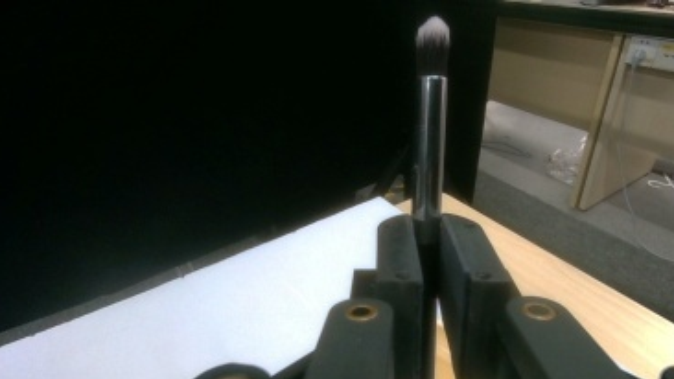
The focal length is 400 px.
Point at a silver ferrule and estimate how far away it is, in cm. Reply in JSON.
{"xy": [433, 83], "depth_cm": 8.0}
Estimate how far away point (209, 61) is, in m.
0.585
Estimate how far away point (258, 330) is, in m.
0.344
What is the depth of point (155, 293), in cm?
38.2
